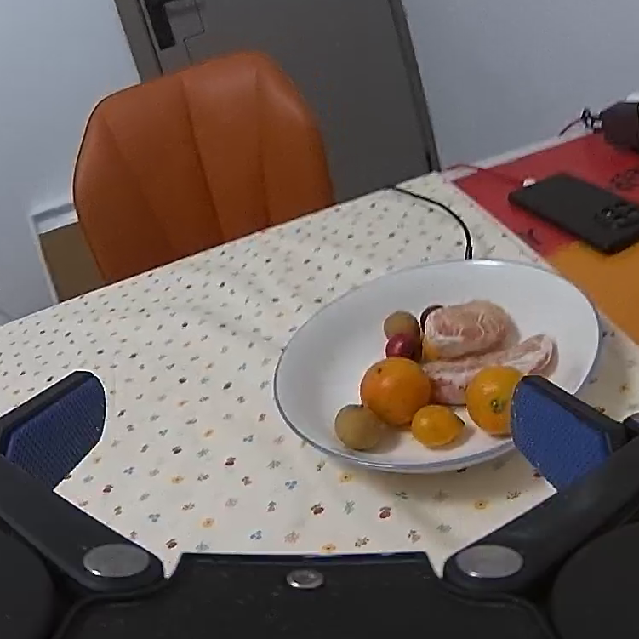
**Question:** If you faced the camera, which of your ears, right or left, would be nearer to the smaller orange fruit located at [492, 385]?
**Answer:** Left

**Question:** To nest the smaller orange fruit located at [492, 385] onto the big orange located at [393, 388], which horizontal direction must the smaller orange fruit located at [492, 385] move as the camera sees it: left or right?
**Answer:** Left

